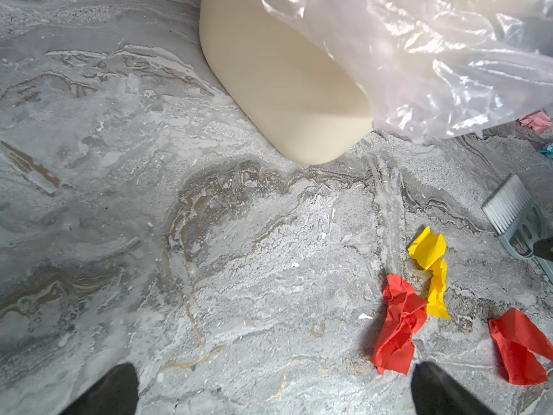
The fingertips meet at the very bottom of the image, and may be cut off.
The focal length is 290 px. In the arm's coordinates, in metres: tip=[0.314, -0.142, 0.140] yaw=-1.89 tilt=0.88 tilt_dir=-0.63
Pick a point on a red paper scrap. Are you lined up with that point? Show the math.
Red paper scrap: at (518, 337)
Going straight down, the gripper lands at: (211, 355)
Gap right in the image ≈ 0.308 m
Gap up in the image ≈ 0.007 m
Image right, in the arm's axes = (cos(yaw), sin(yaw)) = (cos(-1.89), sin(-1.89)) = (-0.314, -0.949)
Image up, in the arm's axes = (-sin(yaw), cos(yaw)) = (0.949, -0.314)
Move = gap right × image right + gap up × image up = 0.308 × (-0.314, -0.949) + 0.007 × (0.949, -0.314) = (-0.090, -0.294) m
Target = tip + move = (0.314, -0.142) + (-0.090, -0.294) = (0.224, -0.436) m
Distance to move = √((-0.090)² + (-0.294)²) = 0.307 m
Lined up (within 0.02 m)? 0.307 ≥ 0.02, so no
